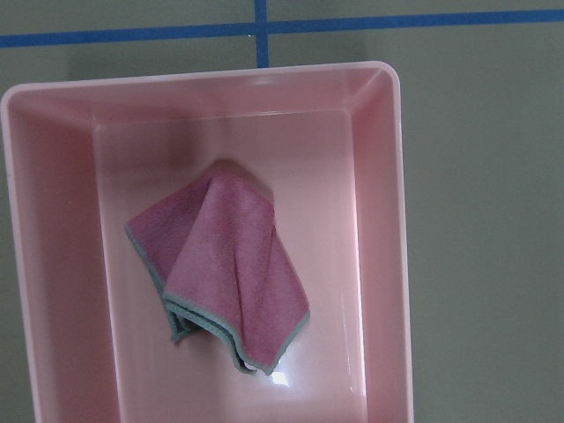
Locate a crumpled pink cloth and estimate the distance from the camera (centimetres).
x=225, y=272, 31 centimetres
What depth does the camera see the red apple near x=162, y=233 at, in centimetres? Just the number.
Not in frame
